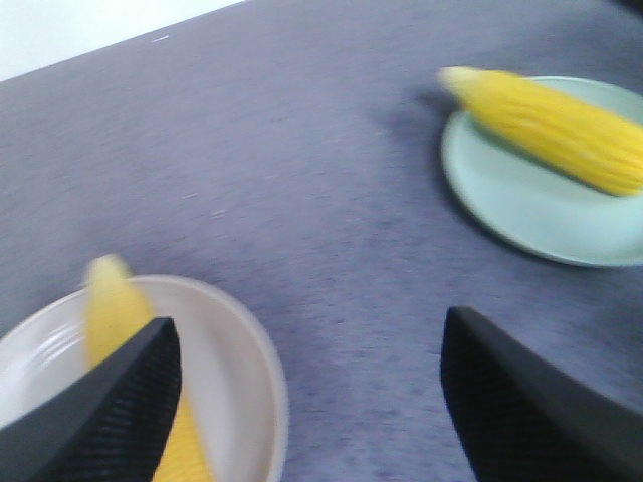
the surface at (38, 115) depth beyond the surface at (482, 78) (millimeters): 78
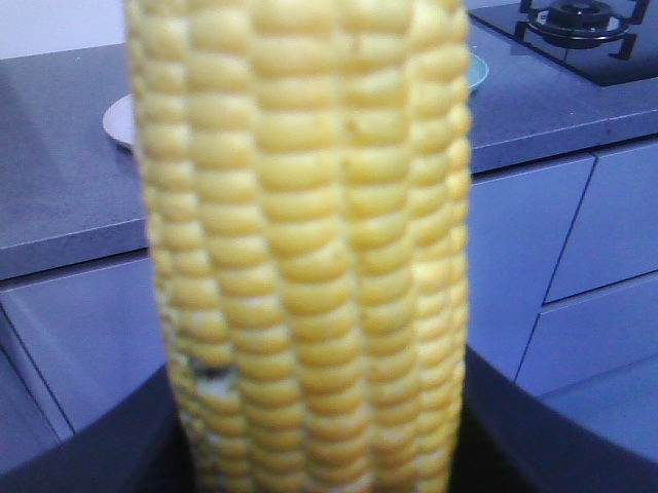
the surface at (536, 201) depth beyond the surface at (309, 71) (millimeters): 731
